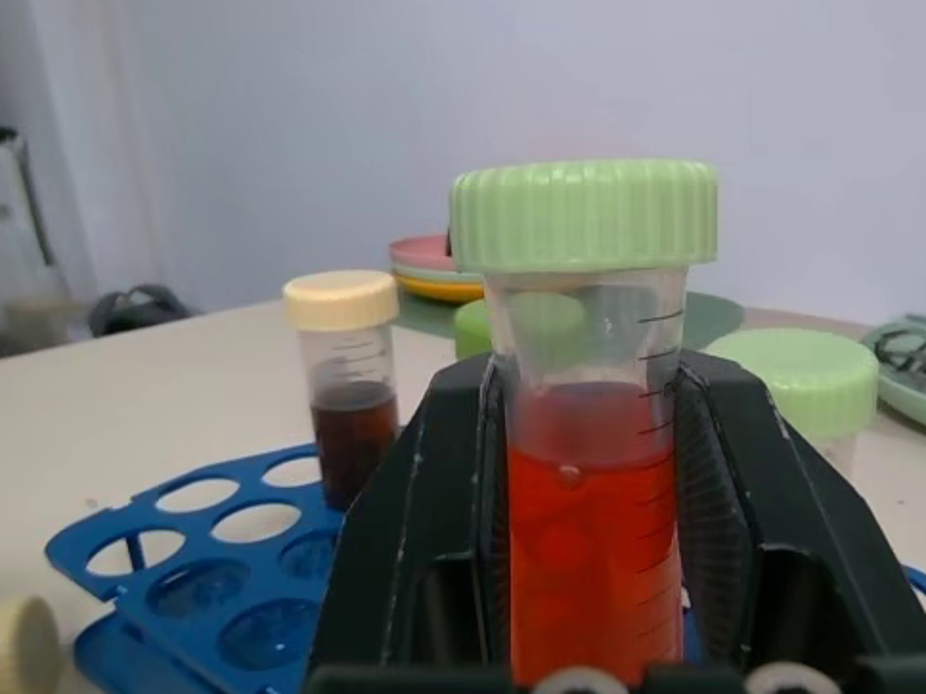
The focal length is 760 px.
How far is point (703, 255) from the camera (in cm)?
8.5
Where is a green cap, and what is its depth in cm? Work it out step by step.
Location: (617, 215)
Edge pixels: (450, 221), (715, 211)
Span in the image = √((715 − 450)² + (221 − 211)²) = 265 px
Real span ≈ 3.0 cm
Depth = focal length × real span / span in the image = 760 × 3.0 / 265 = 8.6 cm
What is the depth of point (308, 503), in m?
0.245
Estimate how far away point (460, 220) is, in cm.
8.8
